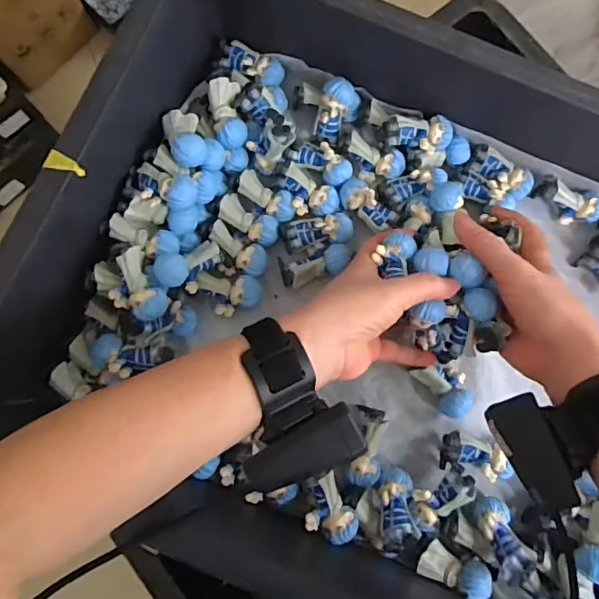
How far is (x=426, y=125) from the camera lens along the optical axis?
433 millimetres

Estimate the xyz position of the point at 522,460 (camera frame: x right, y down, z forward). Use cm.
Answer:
(14.2, 10.1, 32.2)

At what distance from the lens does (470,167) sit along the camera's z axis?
0.459 m

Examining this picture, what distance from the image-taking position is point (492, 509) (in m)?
0.412

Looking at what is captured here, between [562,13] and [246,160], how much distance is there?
589 millimetres

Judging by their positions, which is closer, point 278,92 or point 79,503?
point 79,503

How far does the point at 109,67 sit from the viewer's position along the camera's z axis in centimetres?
36.3

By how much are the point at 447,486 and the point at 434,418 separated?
2.17 inches

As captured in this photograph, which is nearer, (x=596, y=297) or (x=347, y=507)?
(x=347, y=507)

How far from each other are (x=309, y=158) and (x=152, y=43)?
0.502ft

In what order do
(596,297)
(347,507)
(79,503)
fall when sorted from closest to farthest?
1. (79,503)
2. (347,507)
3. (596,297)

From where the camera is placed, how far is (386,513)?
407 mm

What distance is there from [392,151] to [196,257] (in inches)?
7.59

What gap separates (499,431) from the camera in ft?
1.081

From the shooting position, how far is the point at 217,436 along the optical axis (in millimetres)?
291

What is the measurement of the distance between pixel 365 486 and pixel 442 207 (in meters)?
0.237

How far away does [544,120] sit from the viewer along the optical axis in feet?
1.430

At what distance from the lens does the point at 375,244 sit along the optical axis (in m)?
0.394

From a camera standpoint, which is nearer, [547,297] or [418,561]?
[547,297]

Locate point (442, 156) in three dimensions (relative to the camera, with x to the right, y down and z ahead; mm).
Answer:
(132, -131, 459)

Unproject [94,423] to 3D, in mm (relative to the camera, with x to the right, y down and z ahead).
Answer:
(-101, 61, 267)

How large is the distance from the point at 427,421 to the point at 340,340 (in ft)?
0.546

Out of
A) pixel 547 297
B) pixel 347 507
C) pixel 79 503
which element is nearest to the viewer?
pixel 79 503
